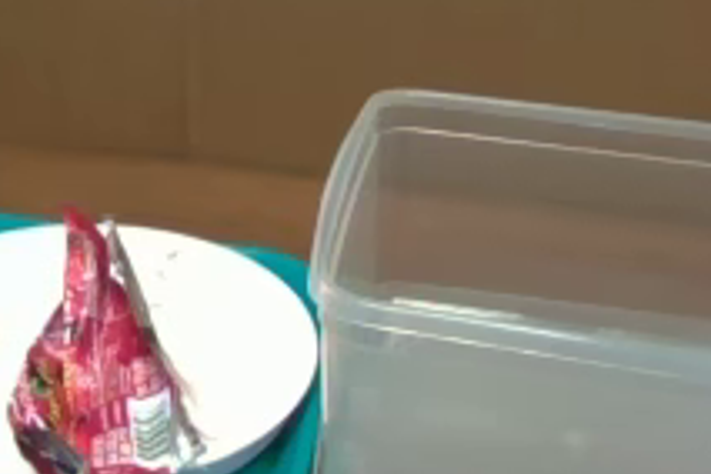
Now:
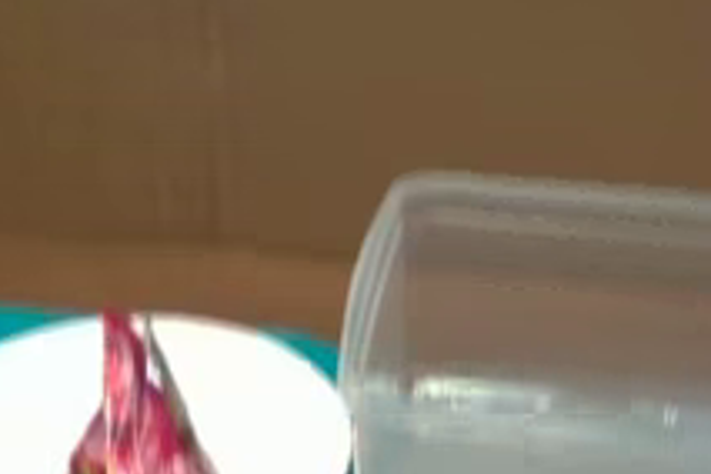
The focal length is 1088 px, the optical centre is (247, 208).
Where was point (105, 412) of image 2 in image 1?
[65, 308]
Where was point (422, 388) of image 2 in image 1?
[393, 299]
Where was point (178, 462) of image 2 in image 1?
[138, 362]
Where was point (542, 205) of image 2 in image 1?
[523, 119]
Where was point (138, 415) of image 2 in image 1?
[99, 313]
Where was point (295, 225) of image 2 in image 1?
[266, 140]
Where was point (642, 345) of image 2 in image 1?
[615, 269]
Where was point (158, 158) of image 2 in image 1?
[128, 65]
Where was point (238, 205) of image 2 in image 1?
[208, 117]
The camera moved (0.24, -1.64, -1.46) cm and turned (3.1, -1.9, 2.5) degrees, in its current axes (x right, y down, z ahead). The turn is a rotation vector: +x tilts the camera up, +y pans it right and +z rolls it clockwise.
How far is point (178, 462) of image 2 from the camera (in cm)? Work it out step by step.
Match in image 1: (138, 362)
Lens distortion: small
Corrected for the turn = (138, 362) rotated by (-3.1, 1.9, -2.5) degrees = (182, 426)
Disparity in y = 426 - 462 = -36 px
Pixels from centre = 426 - 208 = 218 px
Depth = (focal length * move down - pixels from centre * move ahead) / disparity = (1088 * (-1.64) - 218 * (-1.46)) / (-36) = (-1784.32 - (-318.28)) / (-36) = -1466.04 / (-36) = 40.7 cm
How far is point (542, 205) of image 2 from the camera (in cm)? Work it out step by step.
Match in image 1: (523, 119)
Lens distortion: small
Corrected for the turn = (523, 119) rotated by (-3.1, 1.9, -2.5) degrees = (558, 165)
Disparity in y = 165 - 205 = -40 px
Pixels from centre = 165 - 208 = -43 px
Depth = (focal length * move down - pixels from centre * move ahead) / disparity = (1088 * (-1.64) - (-43) * (-1.46)) / (-40) = (-1784.32 - 62.78) / (-40) = -1847.1 / (-40) = 46.2 cm
